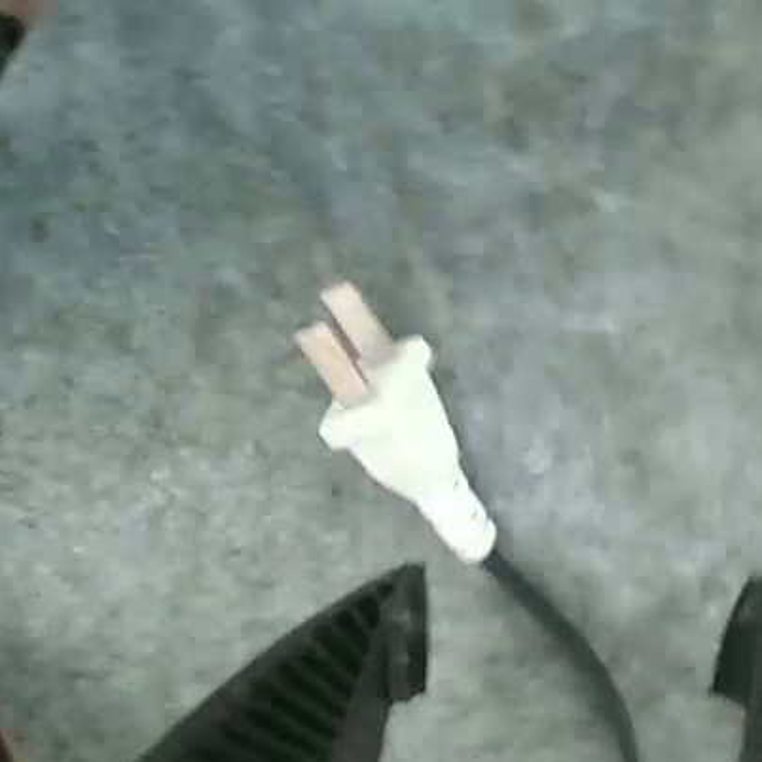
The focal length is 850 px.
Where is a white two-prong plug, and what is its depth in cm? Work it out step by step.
Position in the image: (389, 417)
Endpoints: (335, 449), (444, 410)
Size in the image = sqrt((444 - 335)**2 + (449 - 410)**2) = 116 px
Actual size ~ 1.9 cm
Depth = focal length * actual size / size in the image = 850 * 1.9 / 116 = 13.9 cm
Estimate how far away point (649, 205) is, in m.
0.14
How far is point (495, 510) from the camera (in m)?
0.16
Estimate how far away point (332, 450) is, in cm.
15.2
